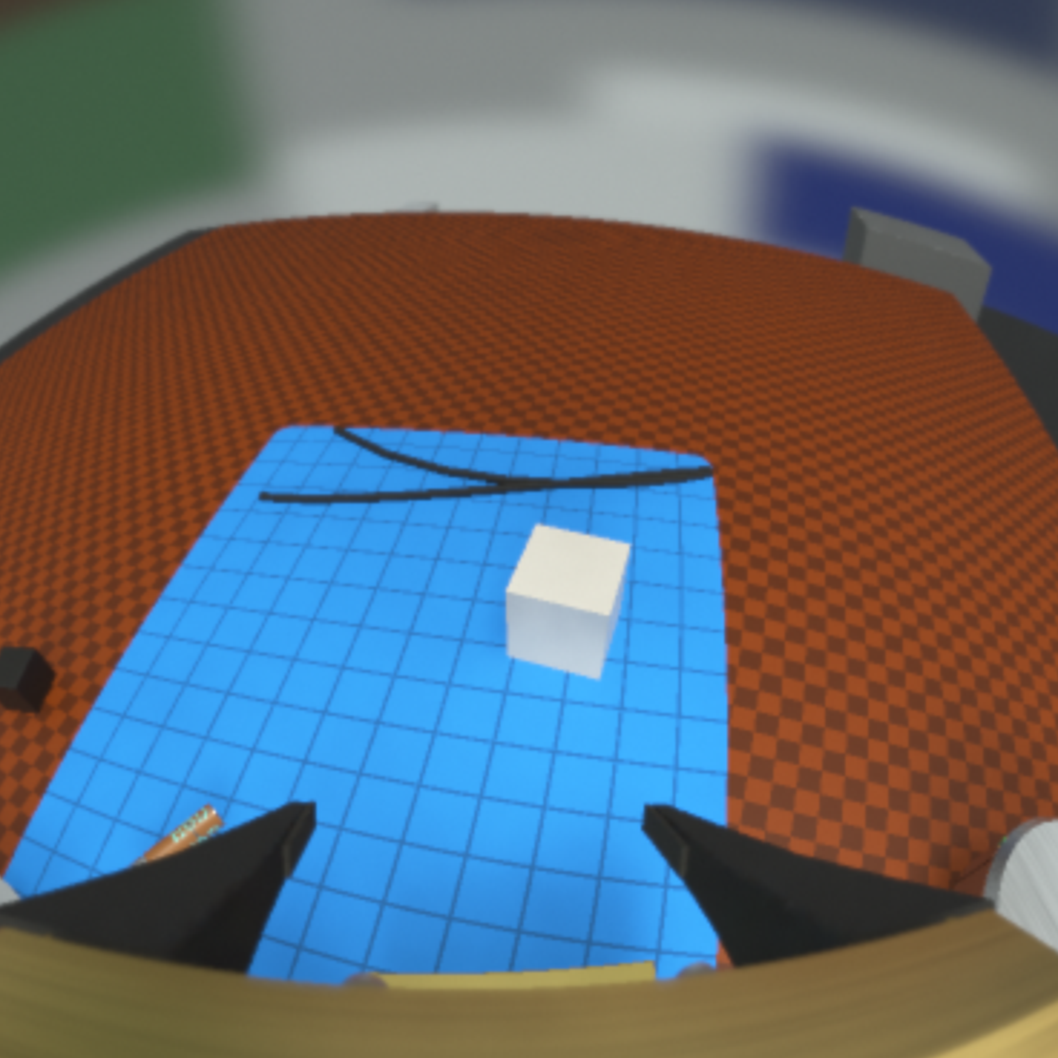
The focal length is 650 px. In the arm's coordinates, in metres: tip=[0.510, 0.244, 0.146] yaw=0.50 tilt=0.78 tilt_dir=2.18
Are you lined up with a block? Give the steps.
Block: pixel (564, 599)
Going straight down, the gripper lands at: (490, 902)
Offset right in the image ≈ 0.032 m
Offset up in the image ≈ 0.098 m
Image right, in the arm's axes = (cos(yaw), sin(yaw)) = (cos(0.50), sin(0.50)) = (0.878, 0.479)
Image up, in the arm's axes = (-sin(yaw), cos(yaw)) = (-0.479, 0.878)
Move = offset right × image right + offset up × image up = 0.032 × (0.878, 0.479) + 0.098 × (-0.479, 0.878) = (-0.019, 0.101) m
New position = tip + move = (0.510, 0.244) + (-0.019, 0.101) = (0.491, 0.345) m
Length of the move = √((-0.019)² + 0.101²) = 0.103 m
Lined up (within 0.02 m)? 0.103 ≥ 0.02, so no
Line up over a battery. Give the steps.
Battery: pixel (185, 835)
Going straight down, the gripper lands at: (490, 902)
Offset right in the image ≈ -0.109 m
Offset up in the image ≈ 0.019 m
Image right, in the arm's axes = (cos(yaw), sin(yaw)) = (cos(0.50), sin(0.50)) = (0.878, 0.479)
Image up, in the arm's axes = (-sin(yaw), cos(yaw)) = (-0.479, 0.878)
Move = offset right × image right + offset up × image up = -0.109 × (0.878, 0.479) + 0.019 × (-0.479, 0.878) = (-0.105, -0.036) m
New position = tip + move = (0.510, 0.244) + (-0.105, -0.036) = (0.405, 0.208) m
Length of the move = √((-0.105)² + (-0.036)²) = 0.111 m
Lined up to begin with (within 0.02 m)? 0.111 ≥ 0.02, so no
